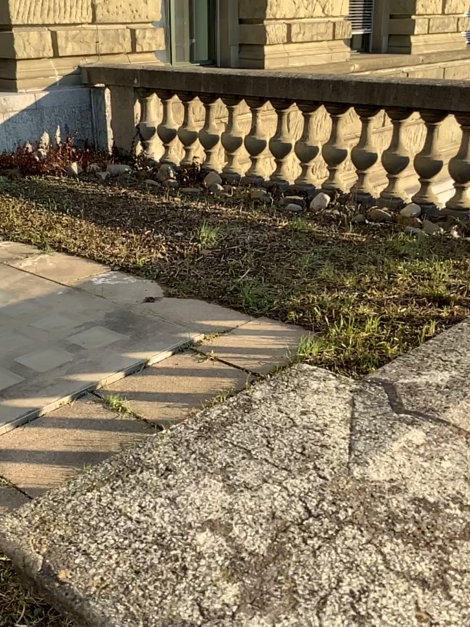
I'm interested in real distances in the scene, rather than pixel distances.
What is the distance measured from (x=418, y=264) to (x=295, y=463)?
117 inches

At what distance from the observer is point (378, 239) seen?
4.09 m

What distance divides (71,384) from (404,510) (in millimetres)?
2040

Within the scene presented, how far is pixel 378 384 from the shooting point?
3.31ft

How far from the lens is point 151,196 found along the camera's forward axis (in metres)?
4.98

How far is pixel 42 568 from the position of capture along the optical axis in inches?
27.4

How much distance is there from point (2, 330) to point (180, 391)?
2.97 feet

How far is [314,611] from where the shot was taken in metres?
0.62

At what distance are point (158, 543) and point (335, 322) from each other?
2.49 m

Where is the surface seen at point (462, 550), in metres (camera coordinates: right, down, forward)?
(0.20, 0.21, 0.69)

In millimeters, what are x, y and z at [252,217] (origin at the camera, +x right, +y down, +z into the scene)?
(101, -560, 4500)

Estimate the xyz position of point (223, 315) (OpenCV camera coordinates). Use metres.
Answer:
(-0.05, 0.01, 3.22)

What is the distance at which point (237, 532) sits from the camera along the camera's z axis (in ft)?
2.33

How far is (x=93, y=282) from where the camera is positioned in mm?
3572

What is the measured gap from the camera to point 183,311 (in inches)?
128

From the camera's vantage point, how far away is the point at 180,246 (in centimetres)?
404
